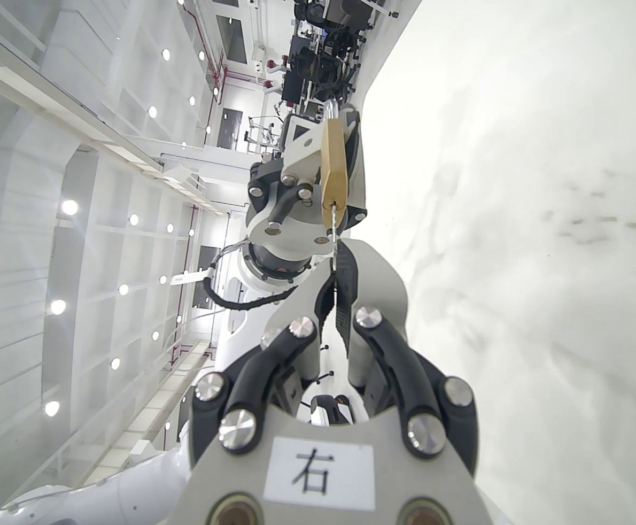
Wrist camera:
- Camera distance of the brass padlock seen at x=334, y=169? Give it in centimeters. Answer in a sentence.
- In camera coordinates, the brass padlock seen at x=334, y=169 has a depth of 11 centimeters.
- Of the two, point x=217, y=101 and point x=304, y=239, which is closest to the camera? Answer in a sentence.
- Looking at point x=217, y=101 and point x=304, y=239, what sits nearer the lens is point x=304, y=239.
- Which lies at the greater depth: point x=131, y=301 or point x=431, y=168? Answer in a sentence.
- Of the pair point x=131, y=301 and point x=431, y=168, the one farther out is point x=131, y=301.
